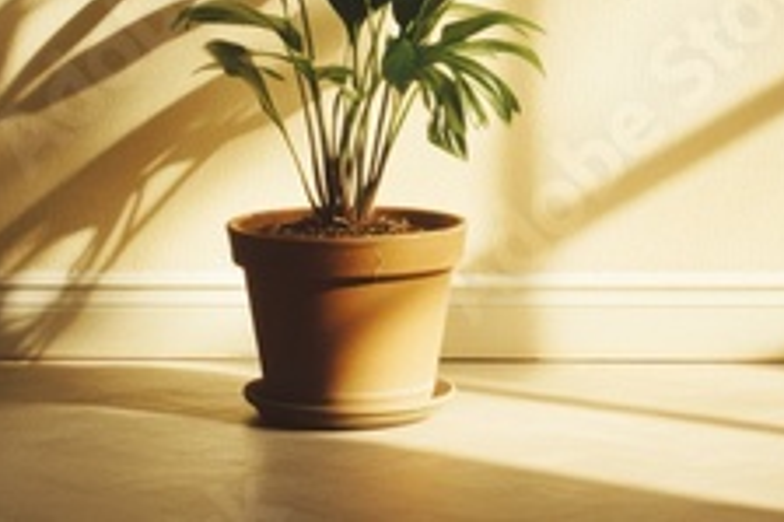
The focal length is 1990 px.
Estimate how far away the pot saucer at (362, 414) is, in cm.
301.0
